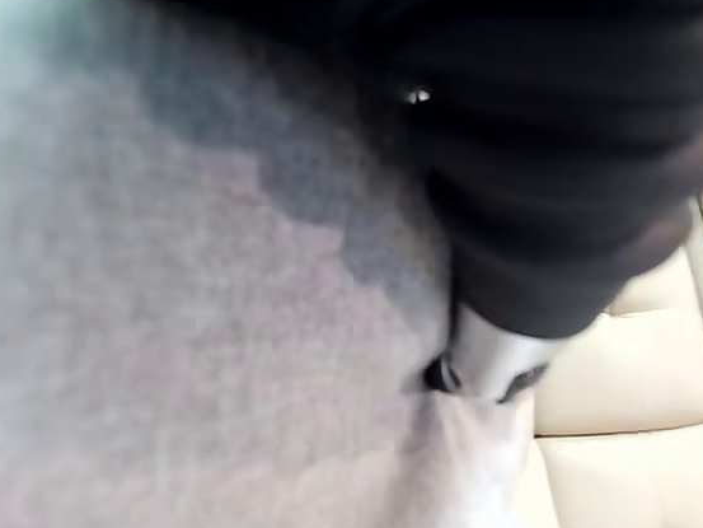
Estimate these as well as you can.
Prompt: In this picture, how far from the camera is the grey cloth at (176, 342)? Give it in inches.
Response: 3.4 inches.

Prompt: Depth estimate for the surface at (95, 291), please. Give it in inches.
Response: 3.4 inches.

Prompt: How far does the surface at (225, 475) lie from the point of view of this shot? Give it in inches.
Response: 4.1 inches.

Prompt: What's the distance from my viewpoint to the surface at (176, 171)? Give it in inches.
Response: 3.0 inches.

